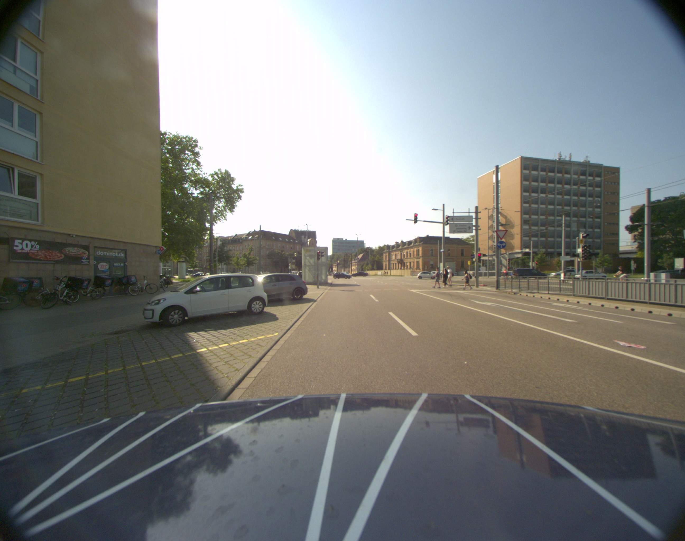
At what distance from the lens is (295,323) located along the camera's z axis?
744 centimetres

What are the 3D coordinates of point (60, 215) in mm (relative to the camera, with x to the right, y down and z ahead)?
(-13223, -2664, 11211)

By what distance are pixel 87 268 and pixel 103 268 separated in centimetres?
91

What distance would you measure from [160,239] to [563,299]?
25023mm

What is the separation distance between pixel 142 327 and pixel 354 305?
25.0 feet

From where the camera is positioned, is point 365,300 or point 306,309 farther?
point 365,300

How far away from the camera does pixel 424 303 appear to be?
11.0 metres

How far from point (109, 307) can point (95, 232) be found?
477 cm

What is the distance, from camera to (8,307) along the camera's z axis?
905 centimetres

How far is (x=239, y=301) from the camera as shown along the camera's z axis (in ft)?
26.3

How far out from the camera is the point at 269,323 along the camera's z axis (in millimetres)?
7710

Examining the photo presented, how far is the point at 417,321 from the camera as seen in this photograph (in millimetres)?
7381

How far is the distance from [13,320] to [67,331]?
3.17m

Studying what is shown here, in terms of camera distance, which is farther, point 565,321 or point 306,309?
point 306,309

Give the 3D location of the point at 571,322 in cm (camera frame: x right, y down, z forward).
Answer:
(680, 148, 719)

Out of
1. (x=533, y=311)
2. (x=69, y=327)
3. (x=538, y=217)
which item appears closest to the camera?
(x=69, y=327)

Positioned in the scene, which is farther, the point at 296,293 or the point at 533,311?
the point at 296,293

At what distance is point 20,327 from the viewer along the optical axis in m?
7.22

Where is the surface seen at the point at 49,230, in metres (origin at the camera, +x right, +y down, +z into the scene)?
(-13.20, -1.93, 10.79)

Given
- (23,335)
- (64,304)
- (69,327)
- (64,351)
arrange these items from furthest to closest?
1. (64,304)
2. (69,327)
3. (23,335)
4. (64,351)

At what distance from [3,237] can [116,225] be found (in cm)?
481

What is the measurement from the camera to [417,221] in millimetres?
20621

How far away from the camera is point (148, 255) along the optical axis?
53.9 feet
